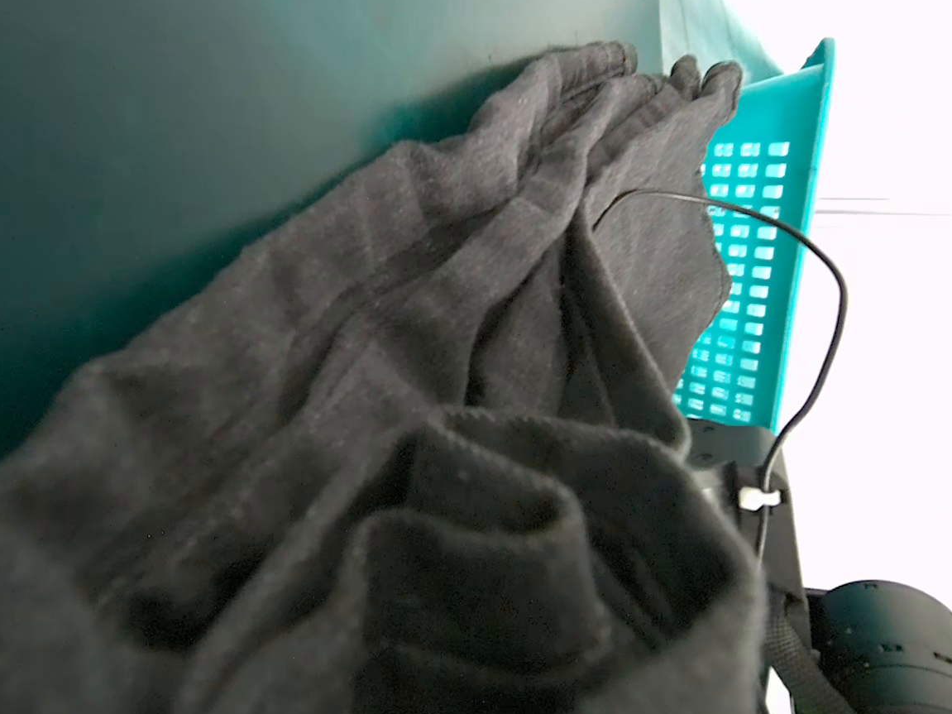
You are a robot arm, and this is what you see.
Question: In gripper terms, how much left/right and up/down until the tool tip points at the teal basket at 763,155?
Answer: right by 18.3 centimeters and up by 3.5 centimeters

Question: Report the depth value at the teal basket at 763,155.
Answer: 31.7 centimeters

